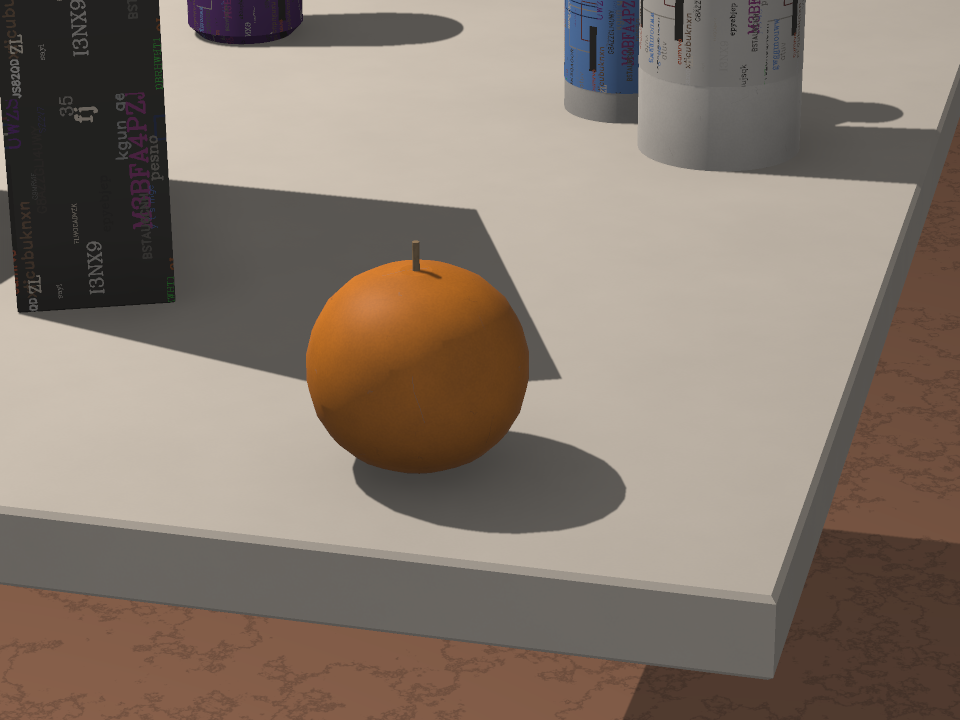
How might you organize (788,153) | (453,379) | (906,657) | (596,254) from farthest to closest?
(906,657) → (788,153) → (596,254) → (453,379)

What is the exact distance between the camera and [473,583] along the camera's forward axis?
83.8 cm

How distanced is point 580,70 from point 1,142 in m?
0.279

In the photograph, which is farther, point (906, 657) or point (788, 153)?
point (906, 657)

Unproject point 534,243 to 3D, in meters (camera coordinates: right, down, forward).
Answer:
(0.023, -0.049, 1.109)

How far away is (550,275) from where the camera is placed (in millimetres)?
1074

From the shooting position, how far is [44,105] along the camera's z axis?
100.8 cm

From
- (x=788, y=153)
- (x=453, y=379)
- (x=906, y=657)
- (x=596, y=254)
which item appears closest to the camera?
(x=453, y=379)

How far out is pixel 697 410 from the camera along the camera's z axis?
3.103ft

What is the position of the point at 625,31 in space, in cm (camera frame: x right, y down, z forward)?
(6.9, -15.6, 124.6)

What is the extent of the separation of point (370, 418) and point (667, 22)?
38.0 cm

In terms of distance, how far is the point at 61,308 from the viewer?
40.96 inches

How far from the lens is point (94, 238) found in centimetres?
103.2

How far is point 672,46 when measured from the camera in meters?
1.182

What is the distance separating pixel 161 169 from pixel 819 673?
152.6 centimetres

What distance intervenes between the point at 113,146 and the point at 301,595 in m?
0.243

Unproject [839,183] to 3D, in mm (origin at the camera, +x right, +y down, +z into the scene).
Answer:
(162, -80, 1179)

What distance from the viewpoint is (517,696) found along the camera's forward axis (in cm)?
240.4

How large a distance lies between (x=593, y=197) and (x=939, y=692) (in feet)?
4.430

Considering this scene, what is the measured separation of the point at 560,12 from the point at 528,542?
656 millimetres

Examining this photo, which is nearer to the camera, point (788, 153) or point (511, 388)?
point (511, 388)

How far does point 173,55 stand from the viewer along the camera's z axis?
1.379 meters
